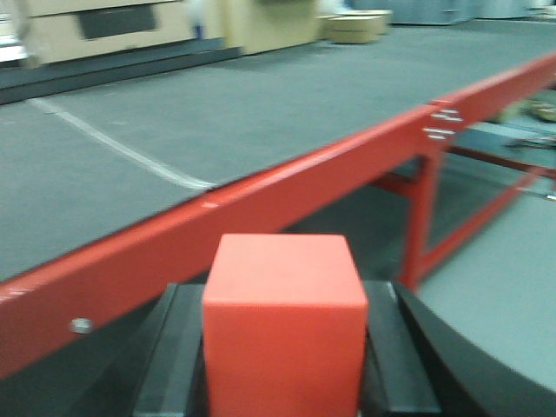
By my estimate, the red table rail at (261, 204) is 26.1 inches from the camera.
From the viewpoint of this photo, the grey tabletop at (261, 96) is 43.5 inches away.
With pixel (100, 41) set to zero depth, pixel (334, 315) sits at -49.0 inches.
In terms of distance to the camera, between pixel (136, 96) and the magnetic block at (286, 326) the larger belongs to pixel (136, 96).
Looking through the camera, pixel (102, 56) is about 52.9 inches away.
